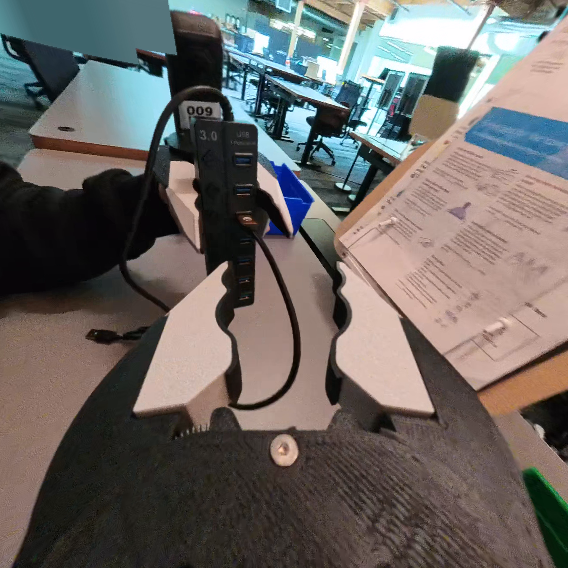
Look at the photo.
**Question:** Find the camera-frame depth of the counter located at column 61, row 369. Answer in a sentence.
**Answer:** The depth is 27.0 centimetres.

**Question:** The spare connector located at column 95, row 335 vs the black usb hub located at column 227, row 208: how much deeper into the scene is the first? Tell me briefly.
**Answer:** 10.2 centimetres, approximately.

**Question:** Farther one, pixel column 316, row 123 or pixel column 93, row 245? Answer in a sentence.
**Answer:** Pixel column 316, row 123 is deeper.

